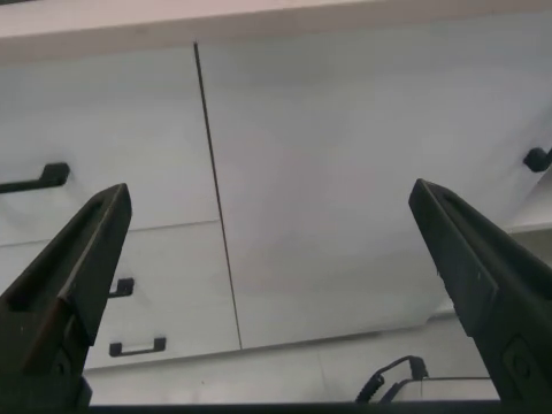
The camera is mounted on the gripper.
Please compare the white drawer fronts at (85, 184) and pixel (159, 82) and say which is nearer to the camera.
Pixel (159, 82), by the look of it.
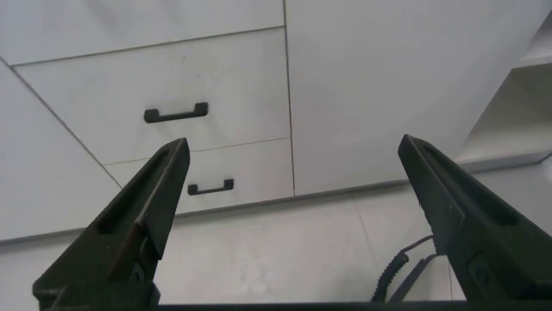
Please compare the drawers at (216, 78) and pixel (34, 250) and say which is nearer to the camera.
The drawers at (216, 78), by the look of it.
